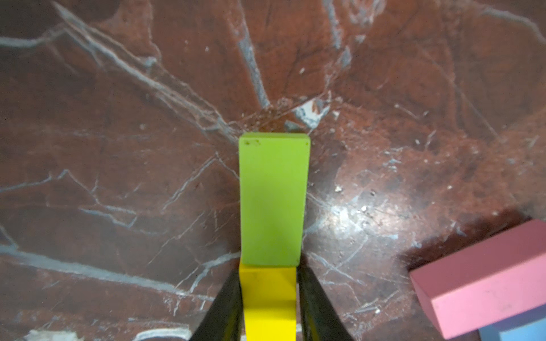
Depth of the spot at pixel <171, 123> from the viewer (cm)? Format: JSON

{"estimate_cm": 7.5}

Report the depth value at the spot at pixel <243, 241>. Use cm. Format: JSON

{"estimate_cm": 7.6}

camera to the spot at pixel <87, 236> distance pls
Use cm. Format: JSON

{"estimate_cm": 9.0}

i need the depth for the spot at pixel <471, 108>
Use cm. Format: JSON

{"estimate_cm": 7.4}

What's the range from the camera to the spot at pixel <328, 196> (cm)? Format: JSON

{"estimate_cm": 8.4}

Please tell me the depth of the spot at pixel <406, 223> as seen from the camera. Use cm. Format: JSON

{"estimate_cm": 8.9}

